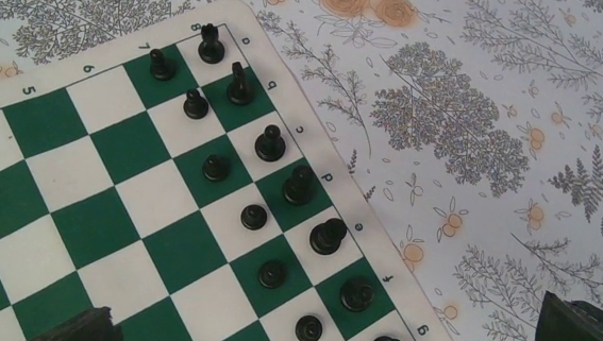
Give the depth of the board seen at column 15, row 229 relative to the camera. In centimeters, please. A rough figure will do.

27

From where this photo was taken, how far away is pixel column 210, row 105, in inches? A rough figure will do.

12

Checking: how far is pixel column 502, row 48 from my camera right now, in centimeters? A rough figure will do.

35

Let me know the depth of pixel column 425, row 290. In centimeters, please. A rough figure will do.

28

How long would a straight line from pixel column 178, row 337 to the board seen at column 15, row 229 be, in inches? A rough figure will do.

4

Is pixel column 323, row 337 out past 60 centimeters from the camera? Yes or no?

No.

